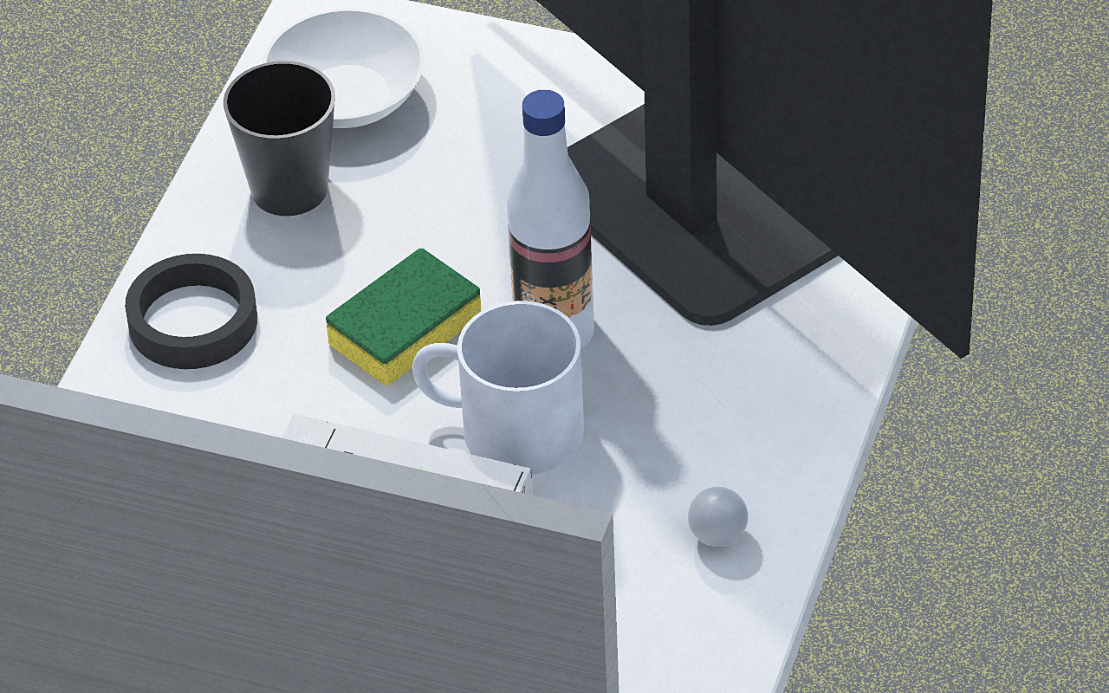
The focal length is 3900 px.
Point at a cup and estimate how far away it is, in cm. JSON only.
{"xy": [282, 133], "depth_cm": 302.7}
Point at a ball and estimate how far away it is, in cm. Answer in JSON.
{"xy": [717, 516], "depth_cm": 273.7}
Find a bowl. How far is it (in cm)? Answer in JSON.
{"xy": [355, 60], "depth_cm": 311.7}
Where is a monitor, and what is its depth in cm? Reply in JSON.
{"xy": [792, 148], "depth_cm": 282.9}
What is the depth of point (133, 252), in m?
2.987
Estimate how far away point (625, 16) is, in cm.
294.2
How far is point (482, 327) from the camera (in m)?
2.814
